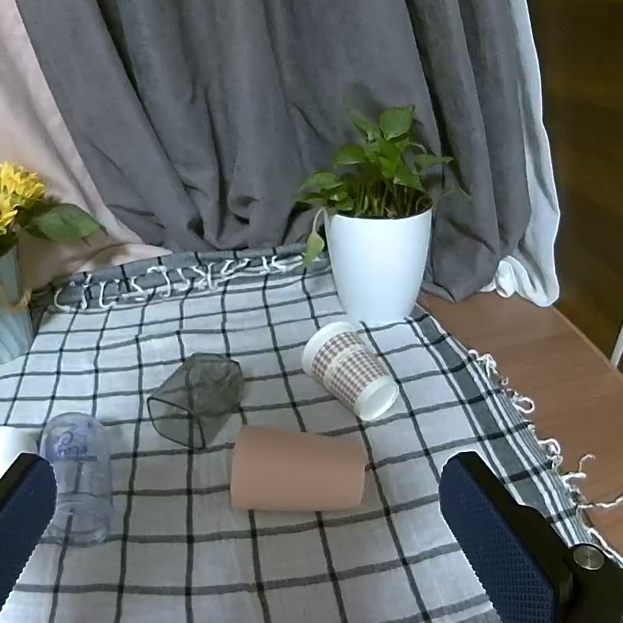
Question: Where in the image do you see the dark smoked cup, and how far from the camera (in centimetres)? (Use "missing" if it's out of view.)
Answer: [198, 397], 52.9 centimetres

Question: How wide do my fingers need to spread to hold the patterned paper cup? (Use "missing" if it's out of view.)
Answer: About 6.2 centimetres

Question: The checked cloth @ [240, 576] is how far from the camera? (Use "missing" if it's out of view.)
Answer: About 33.6 centimetres

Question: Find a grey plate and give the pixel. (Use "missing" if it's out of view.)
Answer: missing

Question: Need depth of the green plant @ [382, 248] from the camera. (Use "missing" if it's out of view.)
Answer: About 53.4 centimetres

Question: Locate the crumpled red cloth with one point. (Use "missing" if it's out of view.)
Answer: missing

